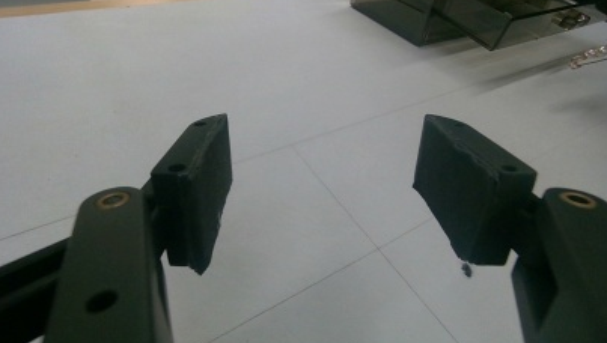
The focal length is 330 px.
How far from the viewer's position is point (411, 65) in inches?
12.80

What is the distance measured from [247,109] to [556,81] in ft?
1.01

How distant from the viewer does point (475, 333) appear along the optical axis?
0.478 feet

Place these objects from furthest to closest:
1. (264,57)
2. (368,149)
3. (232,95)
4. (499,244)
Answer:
(264,57), (232,95), (368,149), (499,244)

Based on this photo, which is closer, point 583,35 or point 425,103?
point 425,103

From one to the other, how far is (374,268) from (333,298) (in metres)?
0.03

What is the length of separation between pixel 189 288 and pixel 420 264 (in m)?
0.12

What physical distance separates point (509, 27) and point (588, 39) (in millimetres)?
232

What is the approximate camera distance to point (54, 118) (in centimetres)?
22.6

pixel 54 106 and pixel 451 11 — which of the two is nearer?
pixel 54 106

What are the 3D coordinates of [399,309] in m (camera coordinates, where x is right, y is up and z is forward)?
(0.045, -0.064, 0.151)

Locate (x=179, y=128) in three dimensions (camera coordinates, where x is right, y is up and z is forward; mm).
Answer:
(-87, 30, 229)

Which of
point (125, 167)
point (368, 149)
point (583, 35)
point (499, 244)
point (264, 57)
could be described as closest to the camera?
point (499, 244)

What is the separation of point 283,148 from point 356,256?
0.09m

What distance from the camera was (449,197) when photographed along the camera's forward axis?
9.6 centimetres

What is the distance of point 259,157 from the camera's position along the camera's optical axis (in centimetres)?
21.5

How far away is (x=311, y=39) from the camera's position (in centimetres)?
35.2

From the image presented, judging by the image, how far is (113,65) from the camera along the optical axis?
28.2 centimetres

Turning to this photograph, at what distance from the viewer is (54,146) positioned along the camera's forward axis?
0.21 meters

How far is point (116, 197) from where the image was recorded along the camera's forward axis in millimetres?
78

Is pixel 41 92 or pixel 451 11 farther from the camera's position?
pixel 451 11

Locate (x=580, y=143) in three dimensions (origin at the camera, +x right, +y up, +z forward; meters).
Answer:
(0.218, 0.022, 0.254)

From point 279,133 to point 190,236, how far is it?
0.16 metres
